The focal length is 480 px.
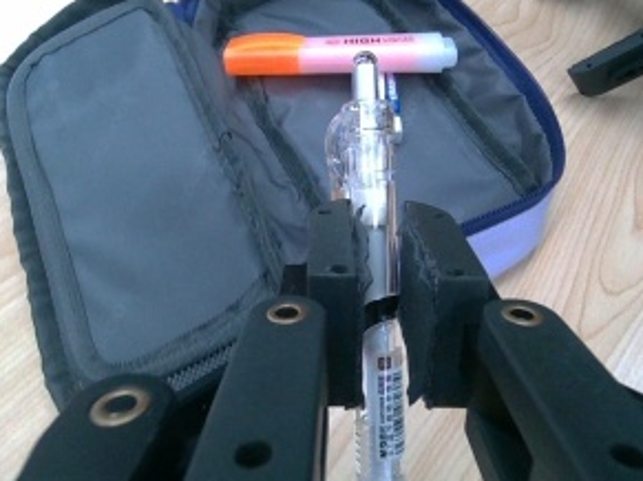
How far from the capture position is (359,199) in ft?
0.35

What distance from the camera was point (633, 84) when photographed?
0.27m

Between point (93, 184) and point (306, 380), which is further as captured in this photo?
point (93, 184)

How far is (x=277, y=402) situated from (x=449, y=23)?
0.862ft

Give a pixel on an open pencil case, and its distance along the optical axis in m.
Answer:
[144,193], 0.210 m

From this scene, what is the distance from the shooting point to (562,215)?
232mm

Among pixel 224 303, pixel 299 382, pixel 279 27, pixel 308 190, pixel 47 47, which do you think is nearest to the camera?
pixel 299 382

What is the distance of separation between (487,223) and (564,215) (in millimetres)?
73

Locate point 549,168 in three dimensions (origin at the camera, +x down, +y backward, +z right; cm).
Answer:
(-3.2, -20.8, 10.1)

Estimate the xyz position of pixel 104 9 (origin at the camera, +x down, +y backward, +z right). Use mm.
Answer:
(-119, -255, -111)

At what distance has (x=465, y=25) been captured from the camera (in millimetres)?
262

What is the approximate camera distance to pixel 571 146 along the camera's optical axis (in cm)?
25.3

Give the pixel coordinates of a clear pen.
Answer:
[372,206]

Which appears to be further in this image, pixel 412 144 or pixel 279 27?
pixel 279 27

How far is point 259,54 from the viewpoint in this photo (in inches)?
9.93

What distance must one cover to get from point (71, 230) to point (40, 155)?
1.78 inches

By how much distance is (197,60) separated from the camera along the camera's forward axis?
9.54 inches

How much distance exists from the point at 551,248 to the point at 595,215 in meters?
0.03

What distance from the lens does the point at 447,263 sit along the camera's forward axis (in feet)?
0.27
